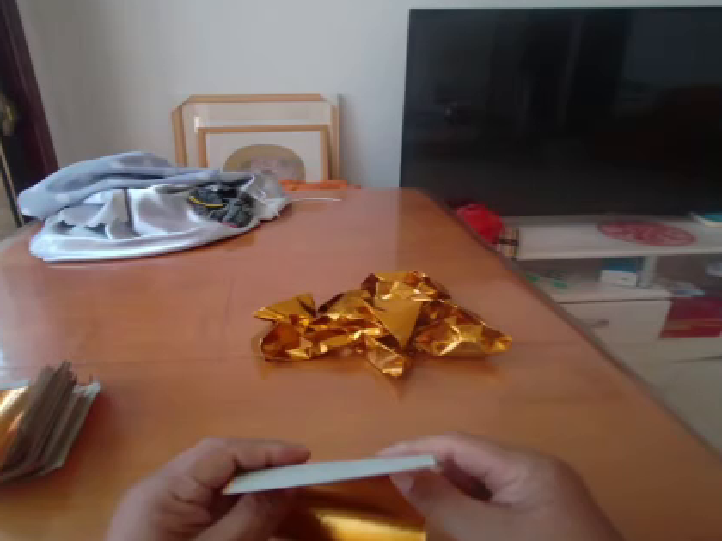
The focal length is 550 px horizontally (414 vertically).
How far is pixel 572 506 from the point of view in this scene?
28.4 cm

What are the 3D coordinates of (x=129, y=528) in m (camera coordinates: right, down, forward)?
(-0.107, 0.154, 0.265)

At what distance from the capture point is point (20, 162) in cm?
129.5

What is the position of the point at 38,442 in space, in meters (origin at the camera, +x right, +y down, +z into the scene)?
(-0.238, 0.165, 0.410)

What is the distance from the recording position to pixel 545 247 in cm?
151.6

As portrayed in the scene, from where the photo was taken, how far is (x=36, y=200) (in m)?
0.949

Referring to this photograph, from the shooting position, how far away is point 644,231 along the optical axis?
5.365 ft

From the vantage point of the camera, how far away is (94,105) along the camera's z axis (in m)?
1.494

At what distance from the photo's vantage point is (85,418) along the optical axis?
18.74 inches

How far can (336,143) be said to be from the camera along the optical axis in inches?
62.78

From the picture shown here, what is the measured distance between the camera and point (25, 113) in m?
1.259

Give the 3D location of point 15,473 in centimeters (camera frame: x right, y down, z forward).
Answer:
(-24.1, 18.4, 38.9)
